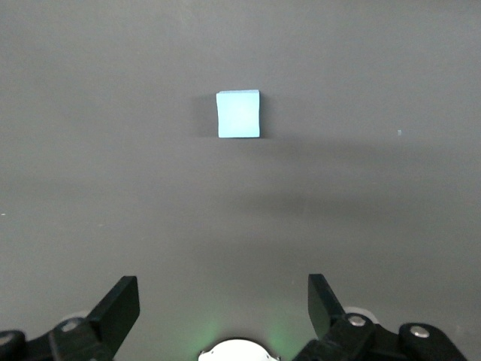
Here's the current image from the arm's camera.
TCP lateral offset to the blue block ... 0.1in to the right
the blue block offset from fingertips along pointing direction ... 10.9in
